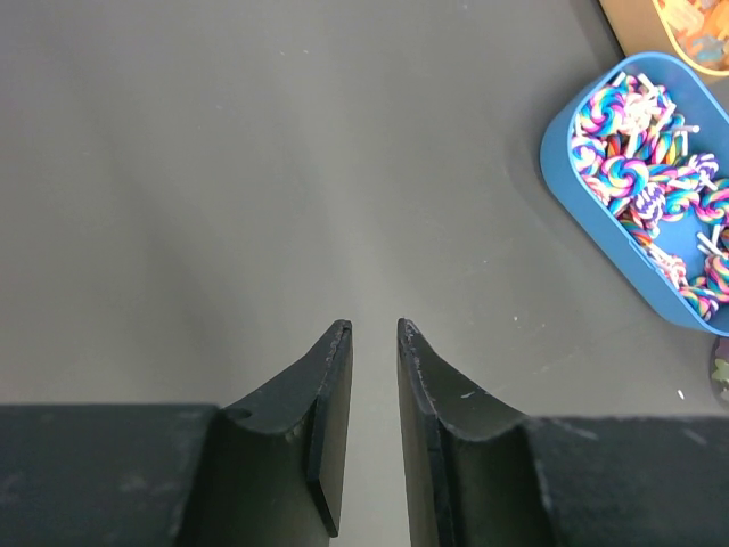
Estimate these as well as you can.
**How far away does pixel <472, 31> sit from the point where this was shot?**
29.7 cm or so.

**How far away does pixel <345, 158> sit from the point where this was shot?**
28.9 cm or so.

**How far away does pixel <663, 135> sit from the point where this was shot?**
28.3 cm or so.

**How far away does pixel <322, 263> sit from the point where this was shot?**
29.0 cm or so.

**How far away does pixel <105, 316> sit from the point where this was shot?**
27.5 cm or so.

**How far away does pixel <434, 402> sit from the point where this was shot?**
7.9 cm or so.

